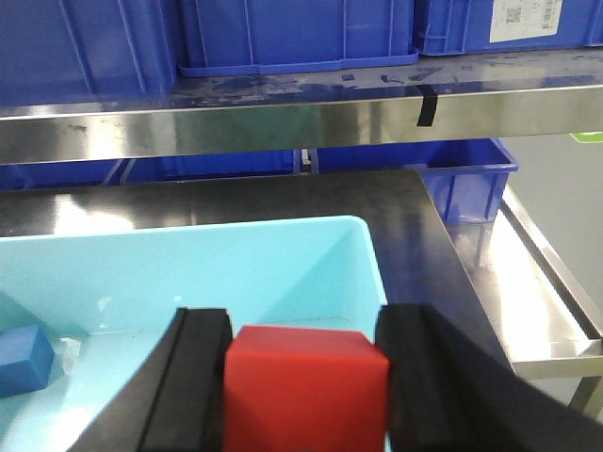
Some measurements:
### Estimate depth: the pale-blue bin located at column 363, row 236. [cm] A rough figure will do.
approx. 34 centimeters

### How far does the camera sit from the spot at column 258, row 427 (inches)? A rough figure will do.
approx. 4 inches

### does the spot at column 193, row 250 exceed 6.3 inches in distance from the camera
yep

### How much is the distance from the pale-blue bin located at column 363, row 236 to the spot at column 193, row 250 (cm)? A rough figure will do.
approx. 13 centimeters

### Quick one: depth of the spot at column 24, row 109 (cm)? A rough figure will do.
approx. 57 centimeters

